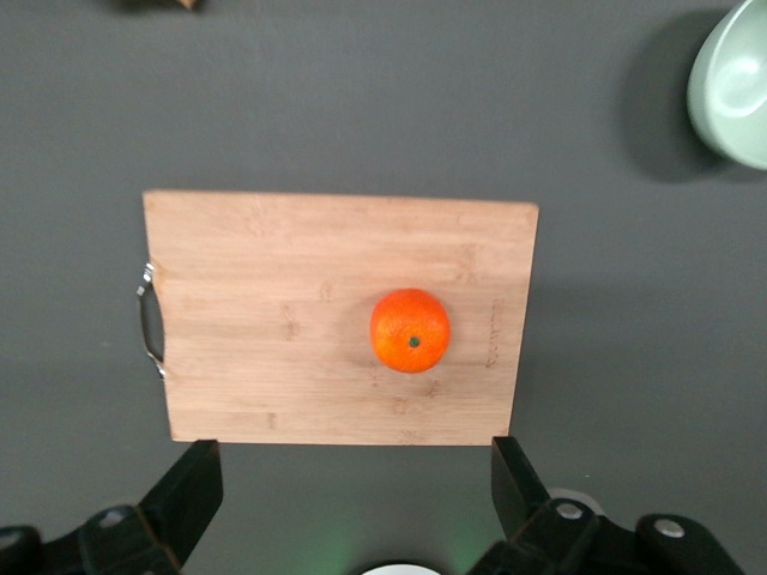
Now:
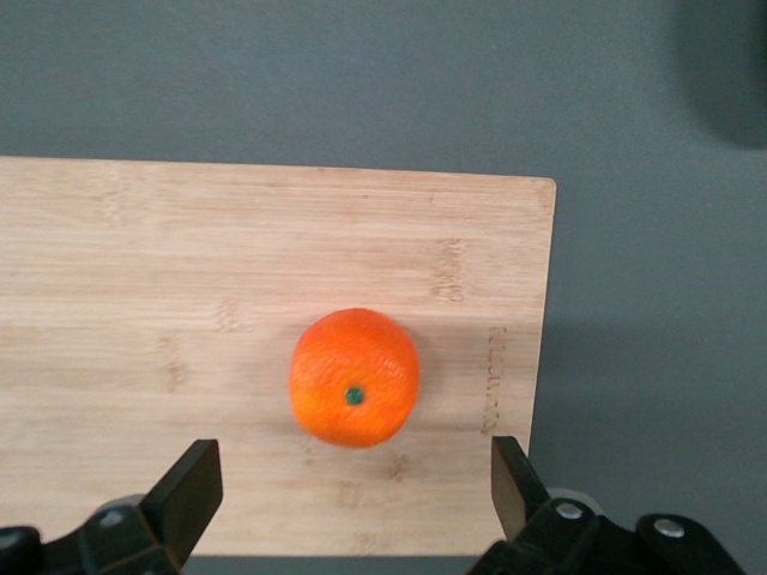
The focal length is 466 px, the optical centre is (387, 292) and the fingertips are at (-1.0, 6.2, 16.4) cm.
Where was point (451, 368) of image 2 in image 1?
[467, 325]
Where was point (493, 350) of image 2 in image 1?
[494, 314]
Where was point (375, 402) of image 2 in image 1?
[426, 345]
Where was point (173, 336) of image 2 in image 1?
[291, 305]
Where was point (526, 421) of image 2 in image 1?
[515, 359]
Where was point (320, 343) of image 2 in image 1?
[393, 311]
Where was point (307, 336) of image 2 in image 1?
[382, 305]
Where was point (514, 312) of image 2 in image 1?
[509, 290]
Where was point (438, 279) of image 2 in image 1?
[460, 269]
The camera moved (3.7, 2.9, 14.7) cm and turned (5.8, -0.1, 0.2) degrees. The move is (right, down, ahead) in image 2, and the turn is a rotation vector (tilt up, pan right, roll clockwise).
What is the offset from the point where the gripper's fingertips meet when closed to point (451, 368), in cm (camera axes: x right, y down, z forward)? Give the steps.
Same point in image 1: (467, 325)
Lens distortion: small
Without the rotation = (467, 325) rotated by (-5.8, 0.1, -0.2) degrees = (469, 373)
Parallax in x = 469 − 451 = 18 px
Pixels from centre = 469 − 387 = 82 px
Depth = (focal length × move right − pixels from centre × move ahead) ÷ parallax = (466 × 3.7 − 82 × 14.7) ÷ 18 = (1724.2 − 1205.4) ÷ 18 = 518.8 ÷ 18 = 28.8 cm
Right of the camera = (x − centre x) × depth ÷ focal length = (451 − 387) × 28.8 ÷ 466 = 4.0 cm
Down from the camera = (y − centre y) × depth ÷ focal length = (368 − 292) × 28.8 ÷ 466 = 4.7 cm
From the fingertips = (right, down, depth) − fingertips = (4.0, 4.7, 28.8) − (-1.0, 6.2, 16.4) = (5.0, -1.5, 12.4) cm
Between the fingers? no
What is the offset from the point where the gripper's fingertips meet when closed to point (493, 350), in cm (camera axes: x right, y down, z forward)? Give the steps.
Same point in image 1: (494, 314)
Lens distortion: small, but the shift is too small to rely on once the turn is undone
Depth by eye ≈ 27.3 cm
Right of the camera = (x − centre x) × depth ÷ focal length = (493 − 387) × 27.3 ÷ 466 = 6.2 cm
Down from the camera = (y − centre y) × depth ÷ focal length = (350 − 292) × 27.3 ÷ 466 = 3.4 cm
From the fingertips = (right, down, depth) − fingertips = (6.2, 3.4, 27.3) − (-1.0, 6.2, 16.4) = (7.2, -2.8, 10.9) cm
Between the fingers? no
